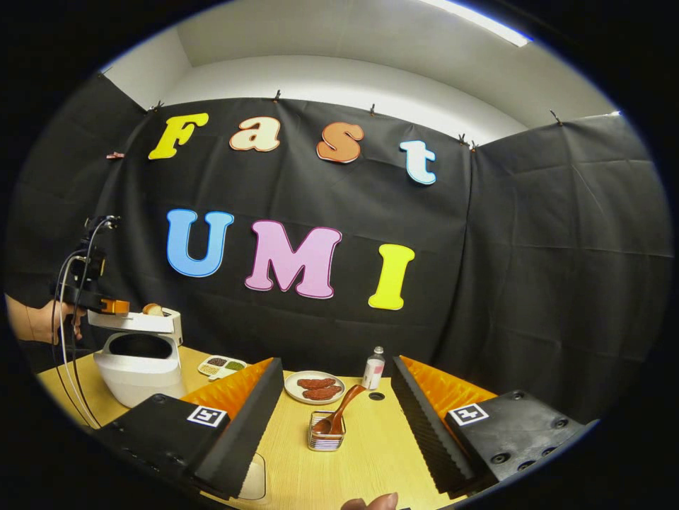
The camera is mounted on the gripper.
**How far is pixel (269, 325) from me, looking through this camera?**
~85.2 centimeters

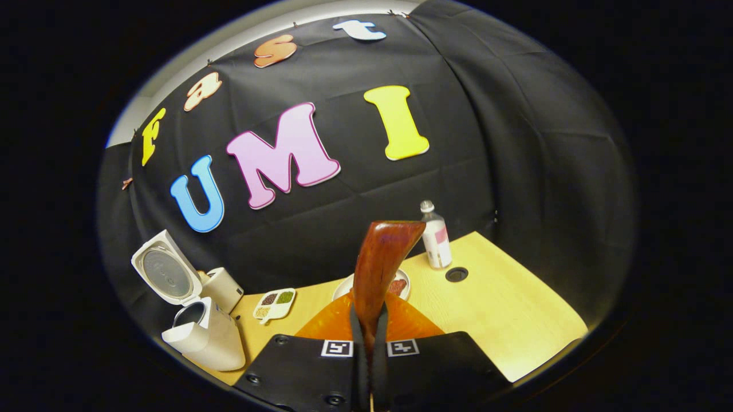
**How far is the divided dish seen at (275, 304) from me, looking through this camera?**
~46.3 centimeters

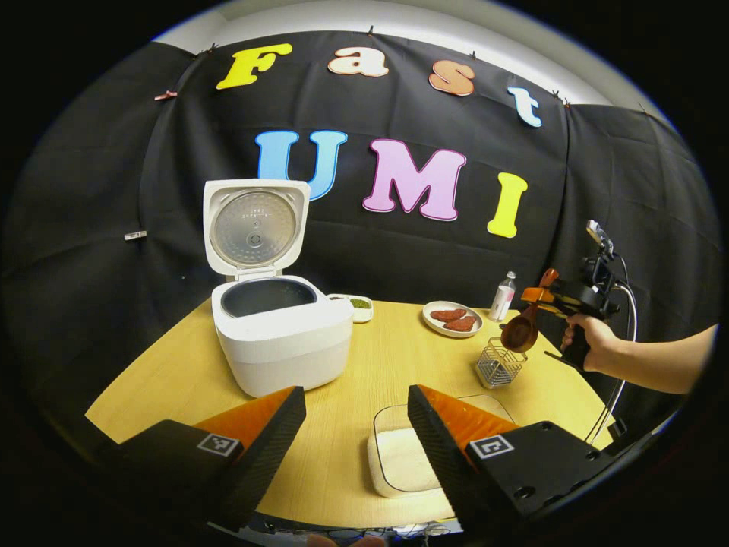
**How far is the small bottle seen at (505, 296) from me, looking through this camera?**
~71.6 centimeters

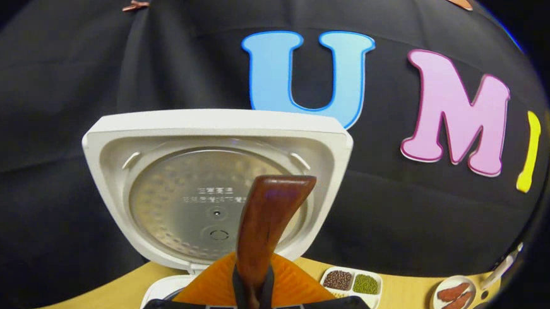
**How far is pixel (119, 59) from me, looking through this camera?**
~39.3 centimeters

